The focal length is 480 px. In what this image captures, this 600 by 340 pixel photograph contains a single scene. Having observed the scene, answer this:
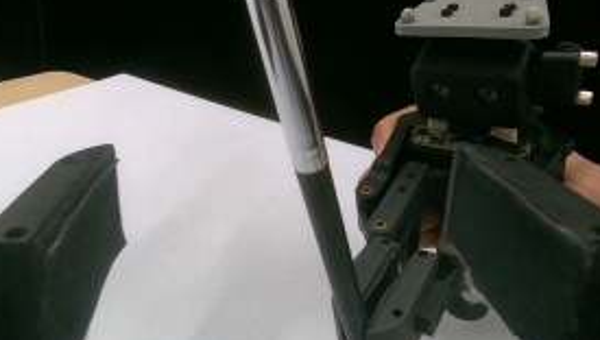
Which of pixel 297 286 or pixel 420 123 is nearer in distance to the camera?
pixel 420 123

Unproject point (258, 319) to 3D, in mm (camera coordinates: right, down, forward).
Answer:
(-23, 81, 261)

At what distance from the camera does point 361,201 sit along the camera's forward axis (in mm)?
206

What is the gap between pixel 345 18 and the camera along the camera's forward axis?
3.366 ft

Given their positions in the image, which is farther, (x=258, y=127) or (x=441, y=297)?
(x=258, y=127)

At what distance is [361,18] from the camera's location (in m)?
1.014

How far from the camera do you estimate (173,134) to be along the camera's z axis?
44.4 cm

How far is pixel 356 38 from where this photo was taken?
1.031 metres

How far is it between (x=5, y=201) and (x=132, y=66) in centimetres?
106.3

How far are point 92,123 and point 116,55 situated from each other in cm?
95.4

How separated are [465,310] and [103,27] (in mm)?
1271

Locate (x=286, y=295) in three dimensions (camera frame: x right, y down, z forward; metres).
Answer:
(-0.009, 0.074, 0.285)

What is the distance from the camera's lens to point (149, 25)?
120.1cm

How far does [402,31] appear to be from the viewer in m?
0.200

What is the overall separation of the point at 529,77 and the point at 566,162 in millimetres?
48

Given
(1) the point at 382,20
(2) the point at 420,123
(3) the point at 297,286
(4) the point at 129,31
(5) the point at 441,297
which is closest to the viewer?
(5) the point at 441,297

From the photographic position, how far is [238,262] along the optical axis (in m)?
0.299
